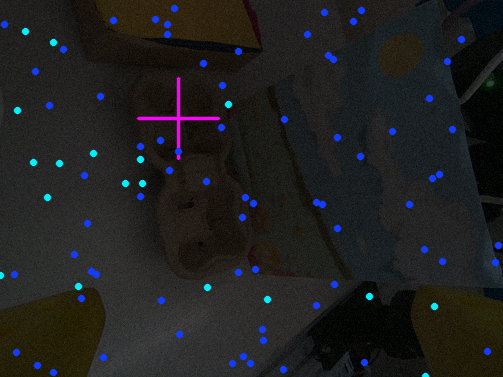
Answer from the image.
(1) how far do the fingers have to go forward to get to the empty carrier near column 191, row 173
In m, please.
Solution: Around 0.218 metres forward.
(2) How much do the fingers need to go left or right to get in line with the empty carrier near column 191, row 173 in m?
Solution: Close to 0.064 metres to the left.
